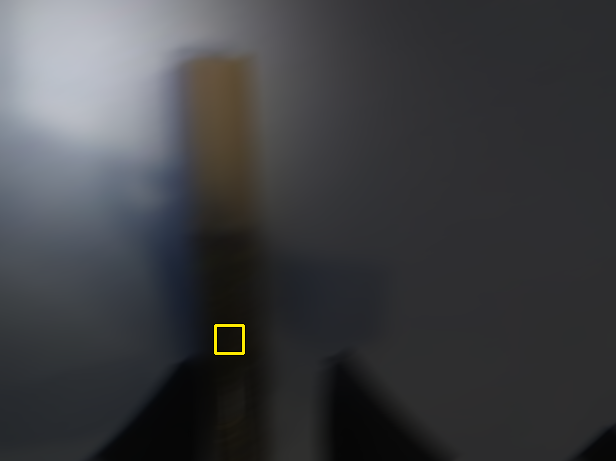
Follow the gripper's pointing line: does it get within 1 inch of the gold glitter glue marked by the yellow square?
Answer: Yes.
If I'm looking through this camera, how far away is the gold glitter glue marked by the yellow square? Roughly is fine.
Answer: Roughly 5 inches.
